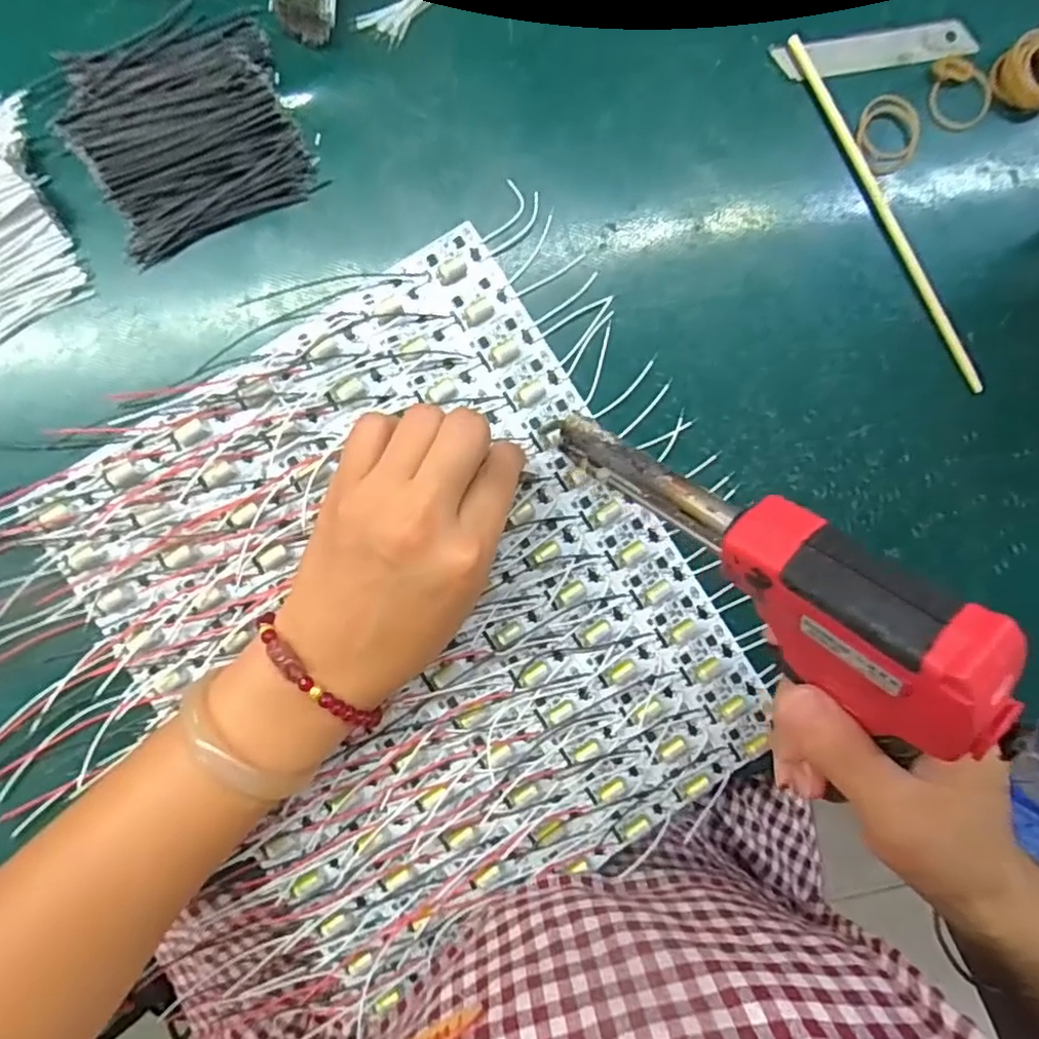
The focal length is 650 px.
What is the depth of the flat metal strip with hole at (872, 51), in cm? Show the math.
Endpoints: (776, 66), (972, 37)
Physical span ≈ 9.6 cm
Apparent span = √((972 - 776)² + (66 - 37)²) = 198 px
Depth = focal length · physical span / apparent span = 650 · 9.6 / 198 = 31.5 cm
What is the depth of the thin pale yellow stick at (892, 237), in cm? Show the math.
Endpoints: (789, 36), (981, 392)
Physical span ≈ 19.7 cm
Apparent span = √((981 - 789)² + (392 - 36)²) = 404 px
Depth = focal length · physical span / apparent span = 650 · 19.7 / 404 = 31.7 cm
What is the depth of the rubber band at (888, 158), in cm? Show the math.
Endpoints: (888, 94), (888, 174)
Physical span ≈ 3.9 cm
Apparent span = 174 - 94 = 80 px
Depth = focal length · physical span / apparent span = 650 · 3.9 / 80 = 31.7 cm
